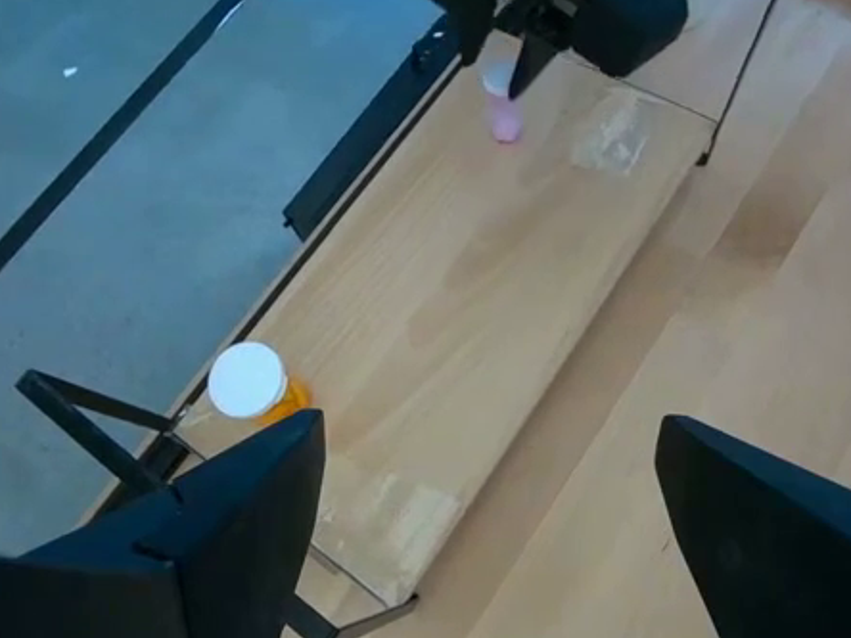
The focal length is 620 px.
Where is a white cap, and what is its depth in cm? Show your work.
Position in the image: (246, 386)
Opposite edges: (214, 405), (277, 355)
Size in the image = √((277 − 214)² + (405 − 355)²) = 80 px
True size ≈ 4.6 cm
Distance from the camera = focal length × true size ÷ size in the image = 620 × 4.6 ÷ 80 = 35.6 cm
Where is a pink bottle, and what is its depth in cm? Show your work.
Position in the image: (497, 75)
Opposite edges: (497, 64), (507, 142)
Size in the image = √((507 − 497)² + (142 − 64)²) = 79 px
True size ≈ 5.6 cm
Distance from the camera = focal length × true size ÷ size in the image = 620 × 5.6 ÷ 79 = 43.9 cm
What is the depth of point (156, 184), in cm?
163.5
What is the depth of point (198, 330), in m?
1.467
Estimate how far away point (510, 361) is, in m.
0.415
